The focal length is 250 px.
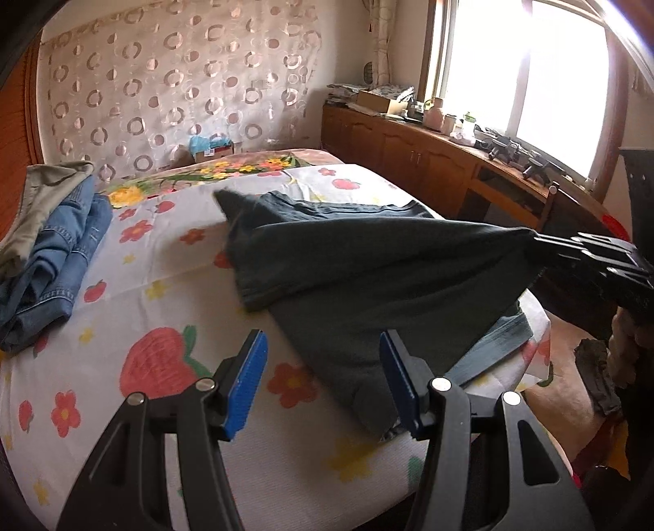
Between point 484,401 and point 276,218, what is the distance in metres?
0.244

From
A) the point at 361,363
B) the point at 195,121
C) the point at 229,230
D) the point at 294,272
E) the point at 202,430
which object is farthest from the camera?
the point at 195,121

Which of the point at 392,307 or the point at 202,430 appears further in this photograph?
the point at 392,307

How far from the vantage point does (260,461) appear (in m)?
0.116

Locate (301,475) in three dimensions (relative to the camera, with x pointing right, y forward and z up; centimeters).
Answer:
(-1.4, 11.2, -12.1)

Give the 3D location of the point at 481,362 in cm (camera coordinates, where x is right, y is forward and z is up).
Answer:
(13.2, 17.1, -7.7)

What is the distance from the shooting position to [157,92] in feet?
3.811

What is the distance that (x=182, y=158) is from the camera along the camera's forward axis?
5.321 ft

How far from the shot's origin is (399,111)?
1509 mm

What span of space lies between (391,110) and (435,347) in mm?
1815

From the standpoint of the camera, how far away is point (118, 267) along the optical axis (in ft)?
0.724

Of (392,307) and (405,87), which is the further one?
(405,87)

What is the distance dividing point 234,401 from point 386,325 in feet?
0.445

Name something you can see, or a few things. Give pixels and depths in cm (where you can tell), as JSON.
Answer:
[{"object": "wooden cabinet", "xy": [429, 151], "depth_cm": 125.8}, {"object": "khaki garment", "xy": [27, 212]}, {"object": "bed", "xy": [135, 286], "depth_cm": 20.5}]

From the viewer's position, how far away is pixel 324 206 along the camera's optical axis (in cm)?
34.3

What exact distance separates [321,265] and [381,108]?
69.89 inches

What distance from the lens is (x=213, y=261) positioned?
244mm

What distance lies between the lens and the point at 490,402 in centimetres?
6.4
